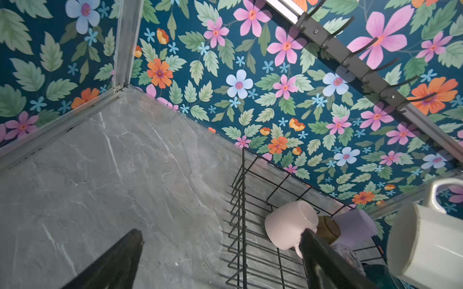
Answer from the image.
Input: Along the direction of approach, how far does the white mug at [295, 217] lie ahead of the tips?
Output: 0.183 m
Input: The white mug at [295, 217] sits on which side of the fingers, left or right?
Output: right
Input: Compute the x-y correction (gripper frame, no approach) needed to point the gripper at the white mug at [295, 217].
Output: right: 0.159 m; down: 0.195 m
